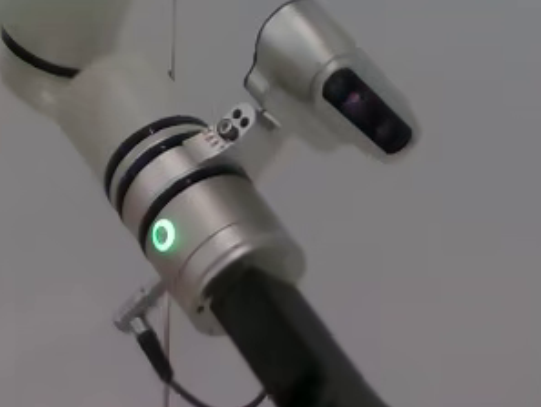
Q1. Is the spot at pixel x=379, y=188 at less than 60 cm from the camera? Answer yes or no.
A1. No

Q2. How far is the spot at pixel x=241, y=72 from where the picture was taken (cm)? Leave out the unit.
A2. 77.8

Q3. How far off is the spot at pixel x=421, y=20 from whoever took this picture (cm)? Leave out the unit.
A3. 79.6

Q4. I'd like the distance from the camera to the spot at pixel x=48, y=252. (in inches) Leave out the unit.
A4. 30.3

